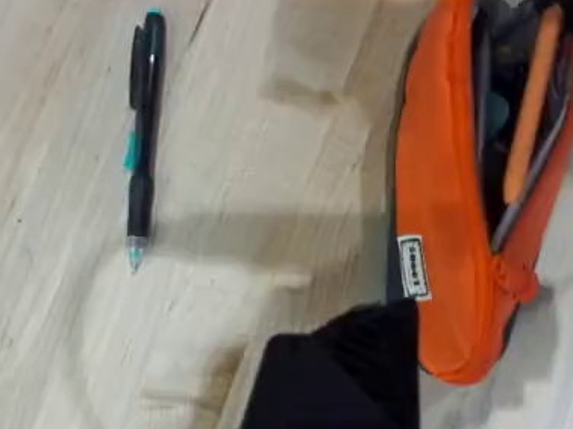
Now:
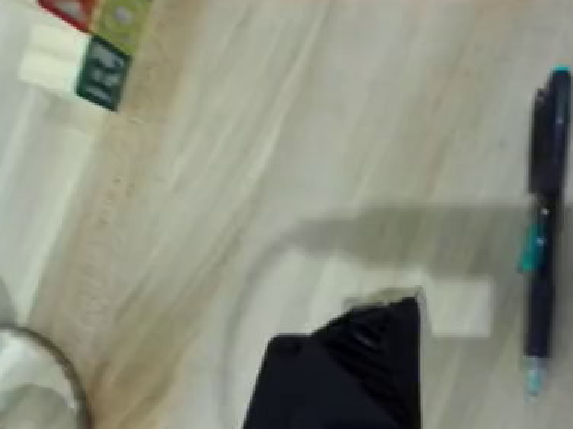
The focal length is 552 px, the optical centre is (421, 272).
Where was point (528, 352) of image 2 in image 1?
[129, 233]
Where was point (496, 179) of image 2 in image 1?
[104, 96]
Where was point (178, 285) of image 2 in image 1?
out of view
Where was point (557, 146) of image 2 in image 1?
[151, 71]
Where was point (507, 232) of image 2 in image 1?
[115, 140]
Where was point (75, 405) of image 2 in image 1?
out of view
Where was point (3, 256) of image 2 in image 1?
out of view
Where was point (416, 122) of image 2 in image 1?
[28, 42]
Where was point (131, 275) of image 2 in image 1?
out of view
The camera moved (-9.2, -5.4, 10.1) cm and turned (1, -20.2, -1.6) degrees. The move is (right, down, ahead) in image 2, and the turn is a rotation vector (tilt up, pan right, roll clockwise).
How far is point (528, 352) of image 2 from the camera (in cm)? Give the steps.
In image 1: (129, 233)
Lens distortion: small
With the camera's turn undone = (129, 233) rotated by (-1, 20.2, 1.6) degrees = (348, 242)
Shift in x = 348 - 528 = -180 px
Pixels from centre = 348 - 421 = -73 px
Depth = (focal length * move right - pixels from centre * move ahead) / shift = (552 * (-9.2) - (-73) * 10.1) / (-180) = (-5078.4 - (-737.3)) / (-180) = -4341.1 / (-180) = 24.1 cm
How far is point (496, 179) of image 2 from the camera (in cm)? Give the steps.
In image 1: (104, 96)
Lens distortion: small
With the camera's turn undone = (104, 96) rotated by (-1, 20.2, 1.6) degrees = (332, 122)
Shift in x = 332 - 496 = -164 px
Pixels from centre = 332 - 421 = -89 px
Depth = (focal length * move right - pixels from centre * move ahead) / shift = (552 * (-9.2) - (-89) * 10.1) / (-164) = (-5078.4 - (-898.9)) / (-164) = -4179.5 / (-164) = 25.5 cm
